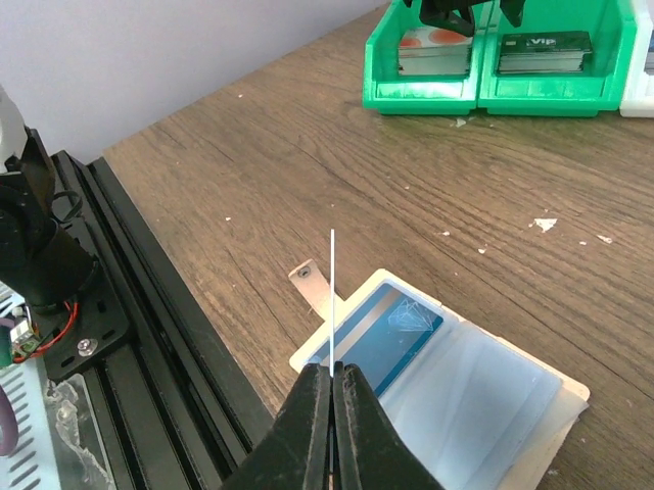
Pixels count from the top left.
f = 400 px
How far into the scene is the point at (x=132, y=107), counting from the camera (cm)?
about 61 cm

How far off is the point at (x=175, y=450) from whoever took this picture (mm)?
about 259 mm

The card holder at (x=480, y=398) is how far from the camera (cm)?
about 23 cm

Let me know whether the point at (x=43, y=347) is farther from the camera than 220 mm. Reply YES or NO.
YES

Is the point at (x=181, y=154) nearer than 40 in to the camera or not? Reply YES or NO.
YES

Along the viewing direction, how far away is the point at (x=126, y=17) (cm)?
about 54 cm

